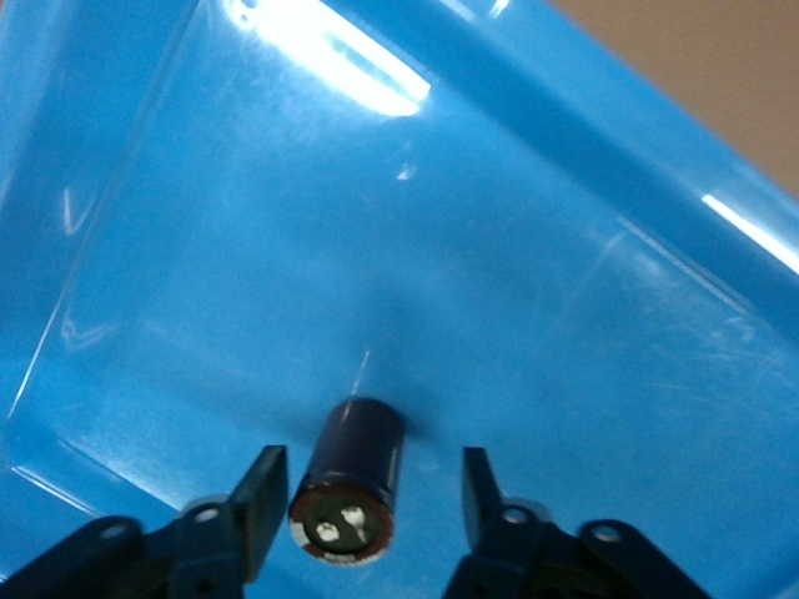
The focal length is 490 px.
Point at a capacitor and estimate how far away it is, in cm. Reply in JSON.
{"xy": [356, 482], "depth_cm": 13.4}
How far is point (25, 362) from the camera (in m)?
0.175
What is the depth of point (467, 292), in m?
0.157
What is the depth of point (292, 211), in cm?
15.2
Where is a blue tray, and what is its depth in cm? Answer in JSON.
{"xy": [499, 250], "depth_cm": 15.1}
